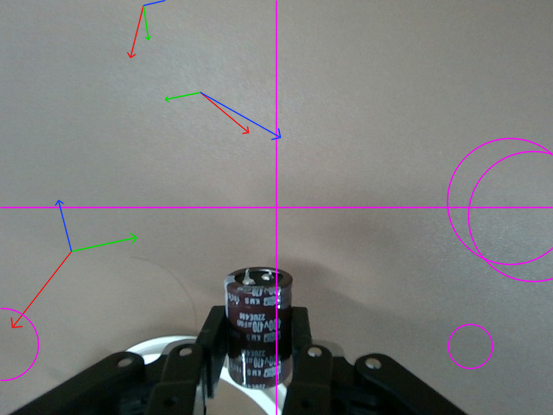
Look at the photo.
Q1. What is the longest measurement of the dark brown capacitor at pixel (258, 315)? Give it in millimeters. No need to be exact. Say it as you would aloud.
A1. fifty-one millimetres

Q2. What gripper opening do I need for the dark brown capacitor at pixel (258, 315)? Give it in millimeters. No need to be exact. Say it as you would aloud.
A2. twenty-seven millimetres

